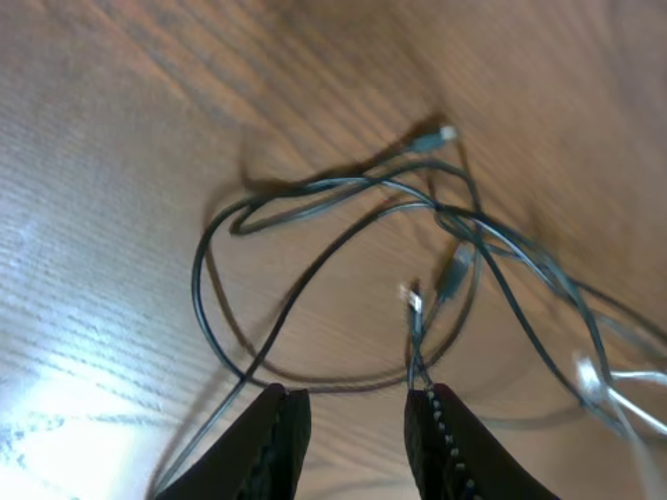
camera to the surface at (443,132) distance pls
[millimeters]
313
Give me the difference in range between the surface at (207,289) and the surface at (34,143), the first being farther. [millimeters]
50
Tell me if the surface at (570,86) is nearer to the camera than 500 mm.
Yes
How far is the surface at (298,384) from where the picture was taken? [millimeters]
323
